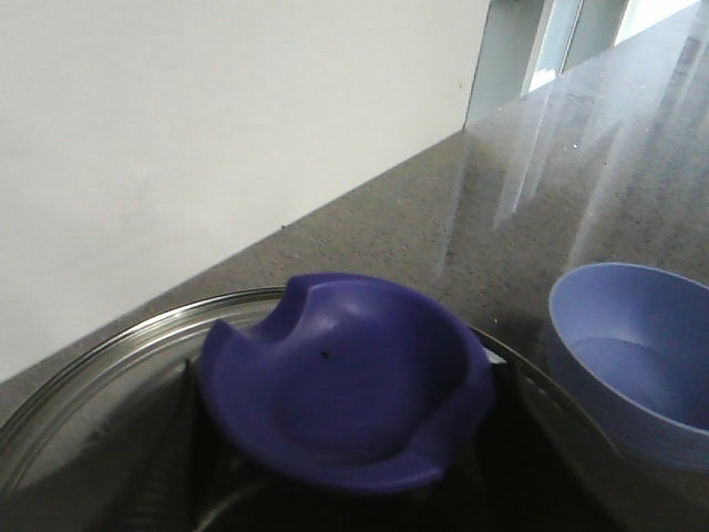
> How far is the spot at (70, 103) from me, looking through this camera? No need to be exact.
305 millimetres
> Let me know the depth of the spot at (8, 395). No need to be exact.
335 millimetres
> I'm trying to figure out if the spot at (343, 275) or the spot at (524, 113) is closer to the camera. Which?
the spot at (343, 275)
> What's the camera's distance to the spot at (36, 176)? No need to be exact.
306 millimetres
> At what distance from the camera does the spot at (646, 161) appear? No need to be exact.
719 millimetres
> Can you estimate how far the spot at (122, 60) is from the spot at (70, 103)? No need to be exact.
39 millimetres
